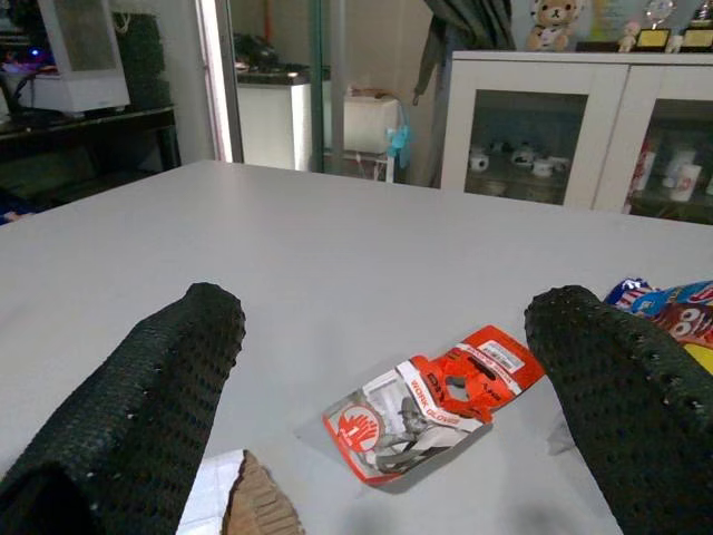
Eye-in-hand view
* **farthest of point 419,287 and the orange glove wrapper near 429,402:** Point 419,287
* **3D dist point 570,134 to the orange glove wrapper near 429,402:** 906 mm
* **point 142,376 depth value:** 65 mm
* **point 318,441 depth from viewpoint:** 245 mm
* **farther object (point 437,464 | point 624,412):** Point 437,464
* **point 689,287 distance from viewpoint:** 246 mm
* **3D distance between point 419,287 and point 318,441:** 191 mm
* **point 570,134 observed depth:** 975 mm
